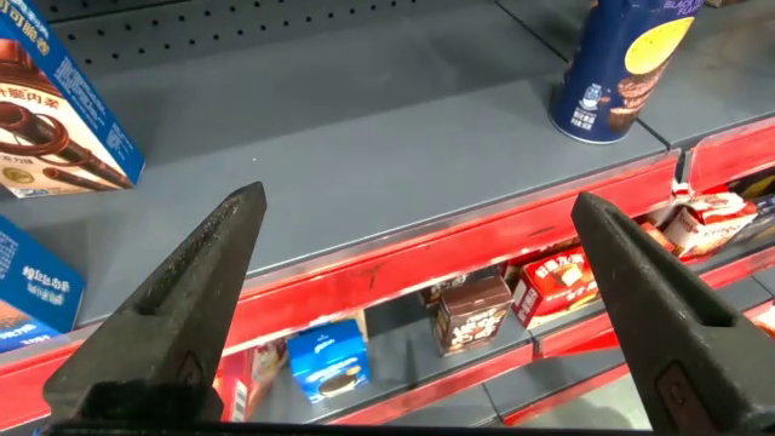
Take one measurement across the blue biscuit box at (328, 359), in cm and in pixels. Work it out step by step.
Physical size: about 9.7 cm
Opposite edges: (293, 373), (365, 346)
Apparent size = sqrt((365 - 293)^2 + (373 - 346)^2) = 77 px
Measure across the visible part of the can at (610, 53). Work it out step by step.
Physical size: about 6.6 cm
Opposite edges: (582, 37), (657, 80)
Apparent size = sqrt((657 - 582)^2 + (80 - 37)^2) = 86 px
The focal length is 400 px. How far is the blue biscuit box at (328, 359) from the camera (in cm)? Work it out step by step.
Depth = focal length * physical size / apparent size = 400 * 9.7 / 77 = 50.4 cm
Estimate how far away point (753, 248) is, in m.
0.749
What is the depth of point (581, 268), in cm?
60.9
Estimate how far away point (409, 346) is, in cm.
64.3
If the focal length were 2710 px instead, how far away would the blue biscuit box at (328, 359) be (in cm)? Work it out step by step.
Depth = focal length * physical size / apparent size = 2710 * 9.7 / 77 = 341.4 cm
